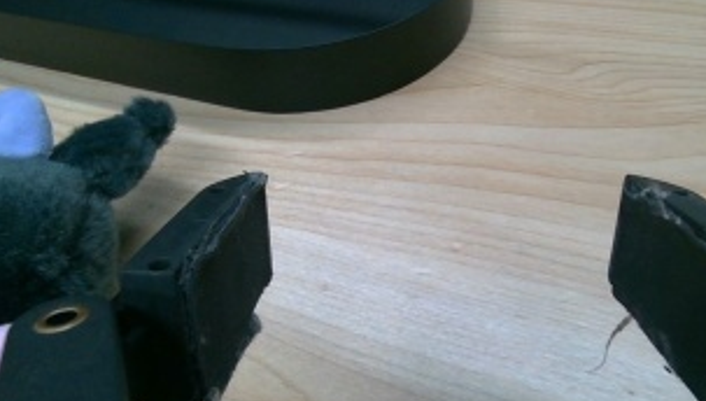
The plush toy: more than 20 cm from the lens or not?
no

Pick the farther one: pixel (x=50, y=150) or pixel (x=350, y=171).
pixel (x=350, y=171)

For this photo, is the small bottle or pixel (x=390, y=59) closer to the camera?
I can't tell, because I don't see any small bottle.

